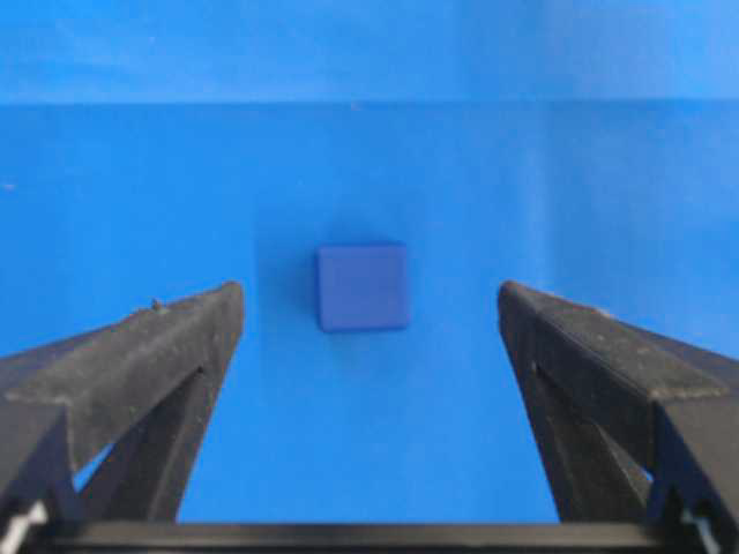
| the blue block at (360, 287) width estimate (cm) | 4 |
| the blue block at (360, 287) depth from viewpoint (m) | 0.31 |
